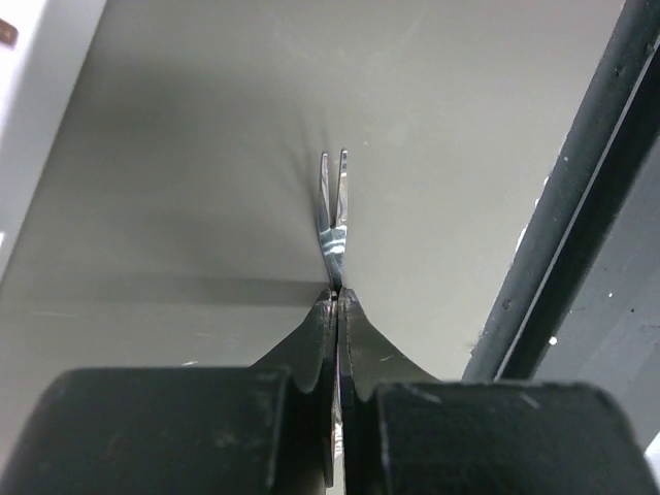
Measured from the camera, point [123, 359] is 14.2cm away.
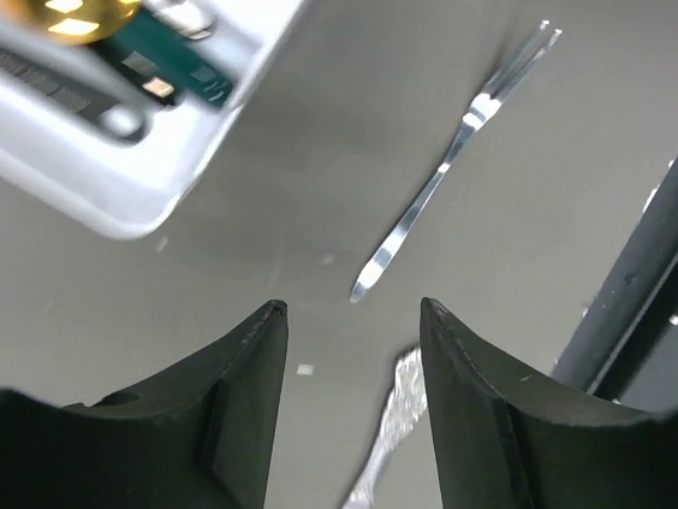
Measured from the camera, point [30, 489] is 4.0cm away.
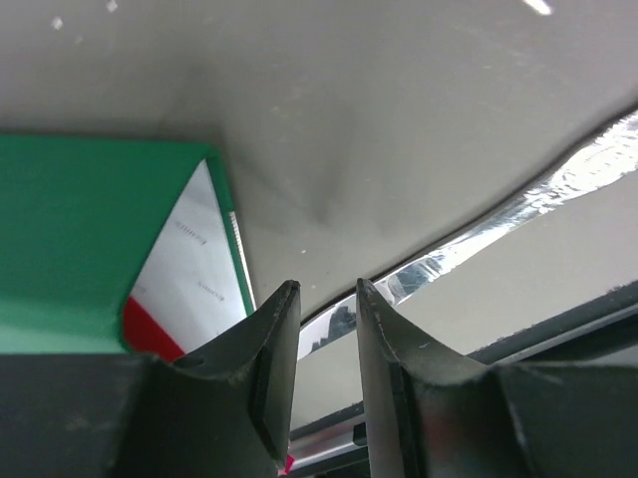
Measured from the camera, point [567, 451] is 2.9cm away.
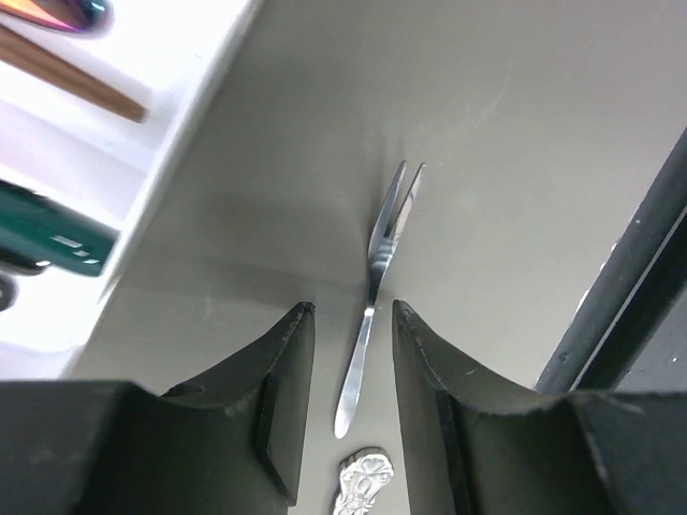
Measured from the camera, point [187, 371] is 16.1cm away.
